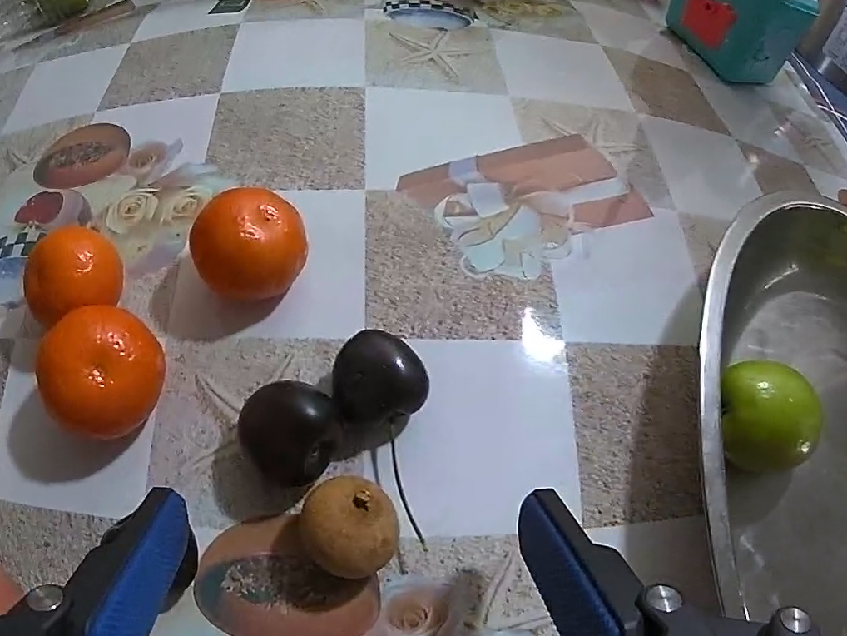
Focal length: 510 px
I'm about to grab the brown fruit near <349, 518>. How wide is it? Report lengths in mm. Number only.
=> 25
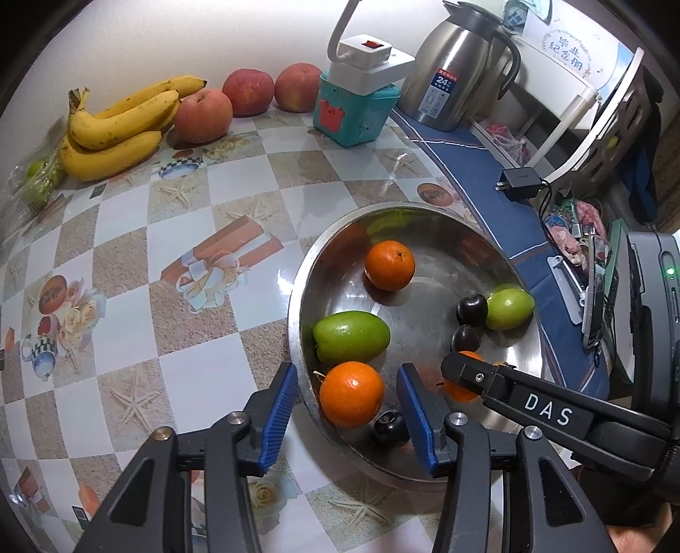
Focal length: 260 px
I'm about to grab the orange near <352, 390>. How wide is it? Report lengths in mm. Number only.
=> 34
